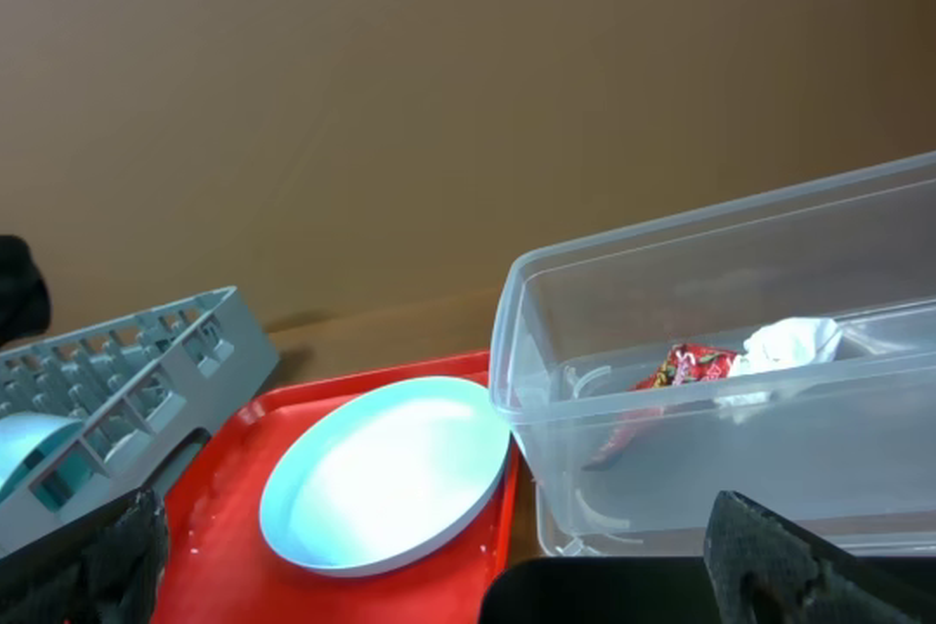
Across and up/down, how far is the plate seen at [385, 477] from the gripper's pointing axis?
left: 1.5 inches / down: 8.0 inches
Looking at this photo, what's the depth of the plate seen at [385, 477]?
15.7 inches
